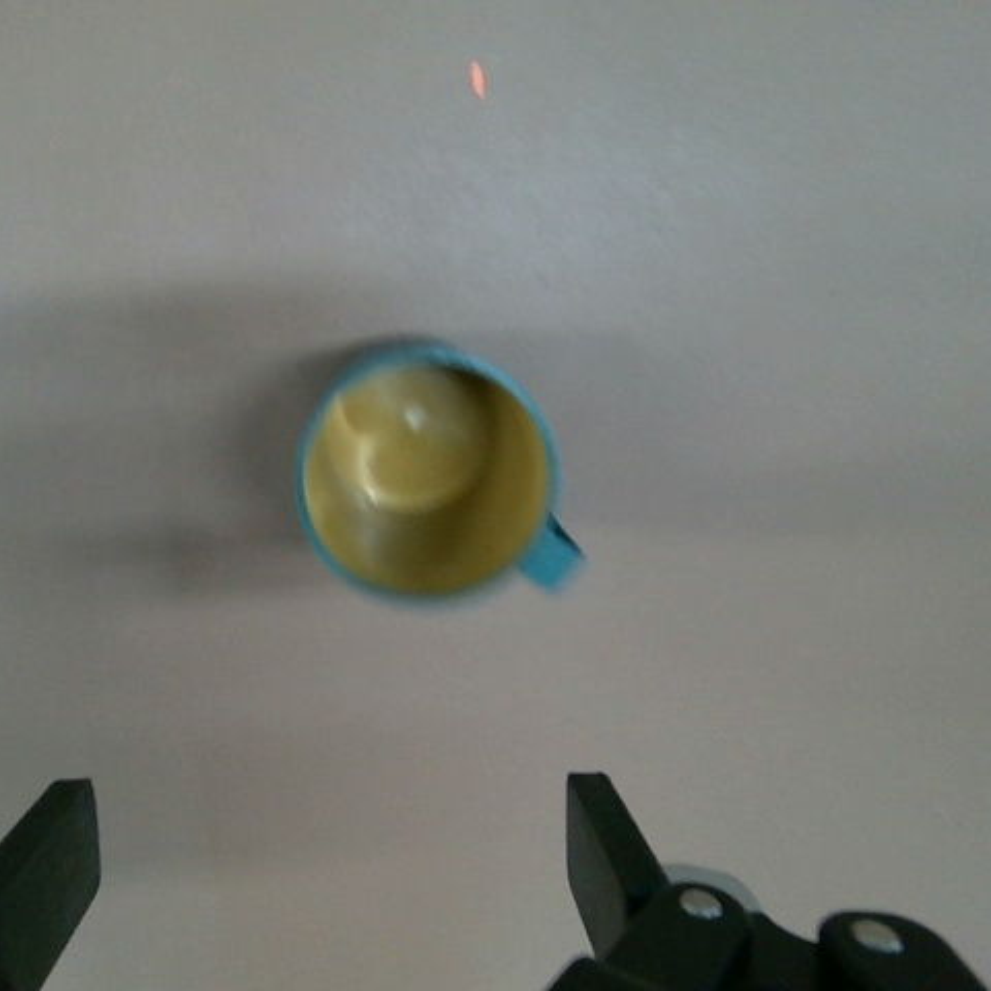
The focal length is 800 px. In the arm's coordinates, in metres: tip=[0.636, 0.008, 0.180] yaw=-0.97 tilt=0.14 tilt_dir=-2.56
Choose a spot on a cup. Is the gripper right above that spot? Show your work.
Cup: pixel (428, 459)
Going straight down, the gripper lands at: (356, 530)
Offset right in the image ≈ 0.030 m
Offset up in the image ≈ 0.030 m
Image right, in the arm's axes = (cos(yaw), sin(yaw)) = (cos(-0.97), sin(-0.97)) = (0.565, -0.825)
Image up, in the arm's axes = (-sin(yaw), cos(yaw)) = (0.825, 0.565)
Move = offset right × image right + offset up × image up = 0.030 × (0.565, -0.825) + 0.030 × (0.825, 0.565) = (0.042, -0.008) m
Goal = tip + move = (0.636, 0.008) + (0.042, -0.008) = (0.678, 0.000) m
Length of the move = √(0.042² + (-0.008)²) = 0.043 m
Lined up (within 0.02 m)? 0.043 ≥ 0.02, so no
